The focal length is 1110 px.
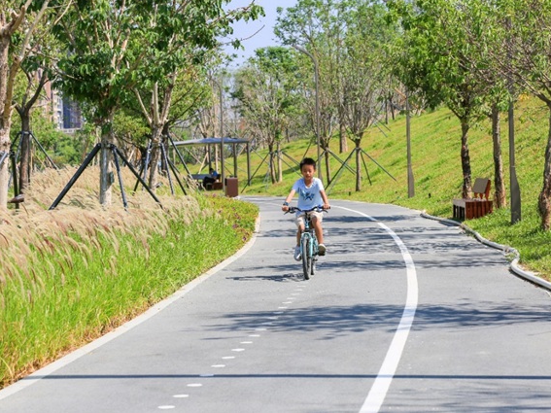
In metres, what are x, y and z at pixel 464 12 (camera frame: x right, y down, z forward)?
(4.27, -4.38, 24.93)

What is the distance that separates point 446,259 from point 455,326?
9.14m

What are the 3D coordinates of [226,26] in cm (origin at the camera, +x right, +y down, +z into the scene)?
(-104, -384, 2371)

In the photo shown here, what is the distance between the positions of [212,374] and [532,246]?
14.0m

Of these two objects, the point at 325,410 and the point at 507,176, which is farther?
the point at 507,176

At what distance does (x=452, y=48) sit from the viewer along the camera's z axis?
25.9 metres

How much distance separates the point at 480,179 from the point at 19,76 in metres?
20.4

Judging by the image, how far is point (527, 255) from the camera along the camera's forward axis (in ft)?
66.4

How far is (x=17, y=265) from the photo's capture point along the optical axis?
10.1 metres

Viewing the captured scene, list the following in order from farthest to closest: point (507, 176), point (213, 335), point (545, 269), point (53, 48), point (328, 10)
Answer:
point (328, 10) > point (507, 176) > point (53, 48) > point (545, 269) > point (213, 335)

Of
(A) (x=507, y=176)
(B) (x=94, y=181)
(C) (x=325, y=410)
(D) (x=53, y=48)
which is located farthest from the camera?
(A) (x=507, y=176)

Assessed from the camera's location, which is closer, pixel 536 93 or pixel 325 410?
pixel 325 410

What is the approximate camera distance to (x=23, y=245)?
10.2 m

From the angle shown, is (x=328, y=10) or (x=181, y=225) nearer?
(x=181, y=225)

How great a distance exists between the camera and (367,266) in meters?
19.6

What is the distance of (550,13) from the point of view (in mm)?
23011

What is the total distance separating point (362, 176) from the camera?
7345 centimetres

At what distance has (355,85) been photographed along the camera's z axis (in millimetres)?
66584

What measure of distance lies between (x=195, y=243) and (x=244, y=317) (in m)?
6.60

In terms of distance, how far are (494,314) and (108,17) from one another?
10.4 m

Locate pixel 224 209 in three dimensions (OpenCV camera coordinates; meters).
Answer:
(-1.52, 0.09, 33.33)

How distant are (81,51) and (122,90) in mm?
1643

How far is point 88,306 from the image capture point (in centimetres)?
1160
